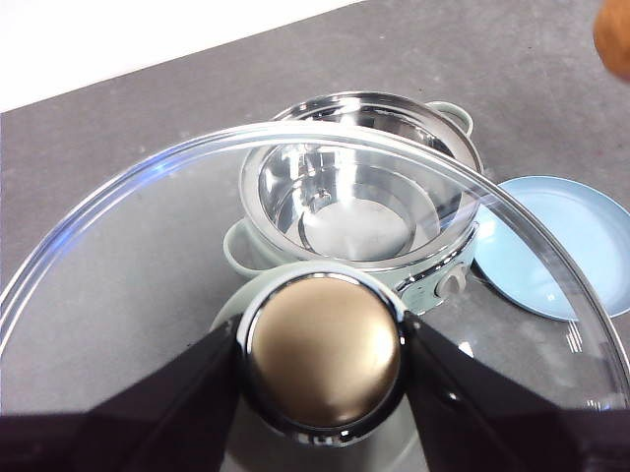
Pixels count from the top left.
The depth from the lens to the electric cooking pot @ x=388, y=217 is 482 millimeters.
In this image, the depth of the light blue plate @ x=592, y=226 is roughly 545 millimeters.
